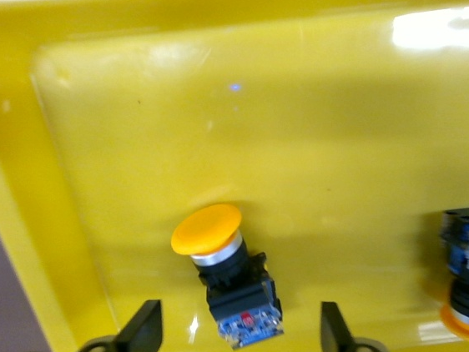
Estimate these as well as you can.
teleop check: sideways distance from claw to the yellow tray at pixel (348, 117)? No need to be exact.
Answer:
The TCP must translate sideways to align with the yellow tray at pixel (348, 117), by 5cm to the right.
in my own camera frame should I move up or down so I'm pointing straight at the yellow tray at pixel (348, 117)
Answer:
To point right at the yellow tray at pixel (348, 117), the image-frame shift for the gripper is up.
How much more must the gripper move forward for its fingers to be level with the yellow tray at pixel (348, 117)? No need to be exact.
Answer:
The fingertips would draw even with the yellow tray at pixel (348, 117) after a forward move of 2cm.
